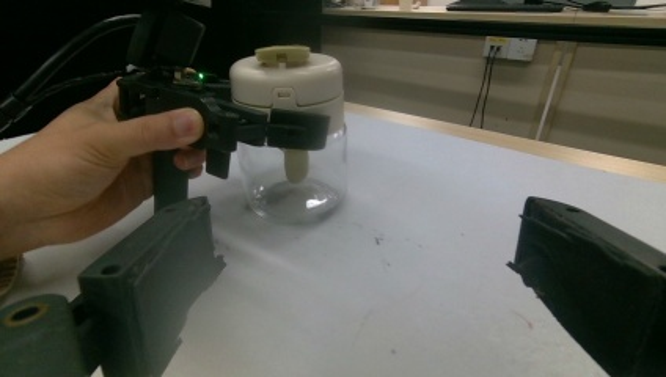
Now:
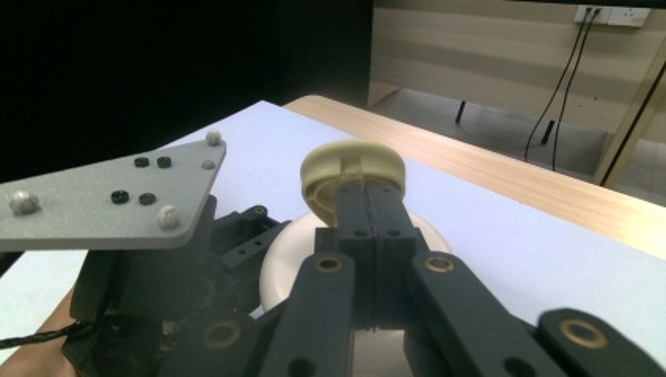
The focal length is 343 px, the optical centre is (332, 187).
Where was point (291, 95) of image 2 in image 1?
hidden
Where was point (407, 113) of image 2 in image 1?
hidden
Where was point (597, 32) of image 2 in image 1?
[500, 65]
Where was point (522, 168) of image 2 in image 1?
[424, 120]
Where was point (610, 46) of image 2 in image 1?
[511, 76]
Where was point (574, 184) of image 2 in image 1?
[459, 127]
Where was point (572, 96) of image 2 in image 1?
[488, 118]
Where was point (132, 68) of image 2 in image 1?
[103, 62]
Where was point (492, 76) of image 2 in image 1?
[424, 101]
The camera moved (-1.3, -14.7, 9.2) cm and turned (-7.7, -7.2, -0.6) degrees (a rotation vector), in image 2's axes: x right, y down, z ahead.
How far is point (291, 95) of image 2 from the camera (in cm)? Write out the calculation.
Same point in image 1: hidden, so can't triangulate
Depth by eye: about 102.6 cm
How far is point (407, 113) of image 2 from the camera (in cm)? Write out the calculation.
Same point in image 1: hidden, so can't triangulate
Depth by eye: about 182.7 cm
